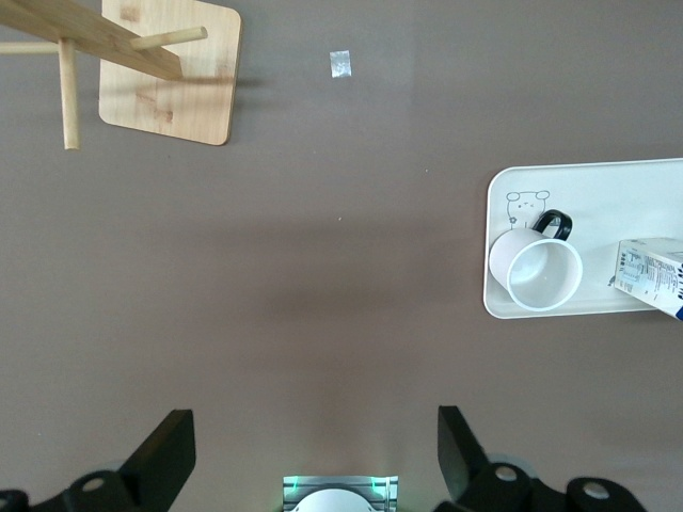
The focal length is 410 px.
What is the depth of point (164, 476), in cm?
12.6
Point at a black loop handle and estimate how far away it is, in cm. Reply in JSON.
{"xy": [544, 221], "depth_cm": 55.2}
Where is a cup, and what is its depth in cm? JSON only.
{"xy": [539, 269], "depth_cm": 59.4}
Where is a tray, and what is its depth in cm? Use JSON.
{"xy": [615, 202], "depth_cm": 56.7}
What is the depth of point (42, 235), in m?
0.569
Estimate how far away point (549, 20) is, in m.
0.502
